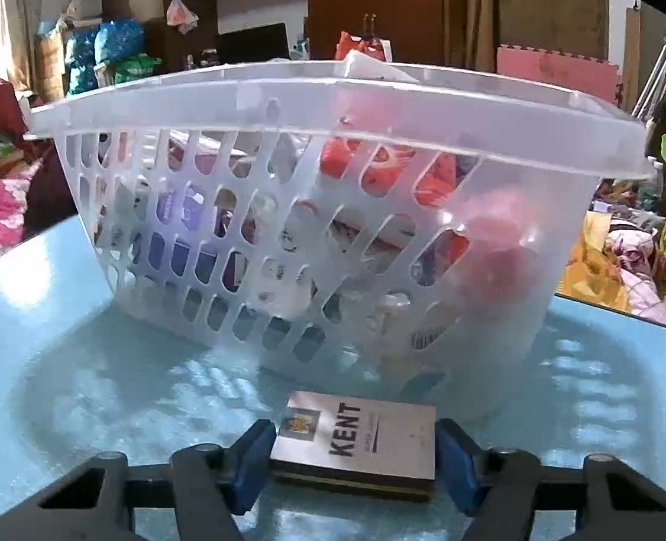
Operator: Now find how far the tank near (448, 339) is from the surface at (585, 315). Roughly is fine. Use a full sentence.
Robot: I can't see the tank here.
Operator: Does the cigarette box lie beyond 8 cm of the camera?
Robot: Yes
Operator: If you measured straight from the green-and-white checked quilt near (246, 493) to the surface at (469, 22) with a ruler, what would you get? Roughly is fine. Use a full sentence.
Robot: This image doesn't seem to have a green-and-white checked quilt in it.
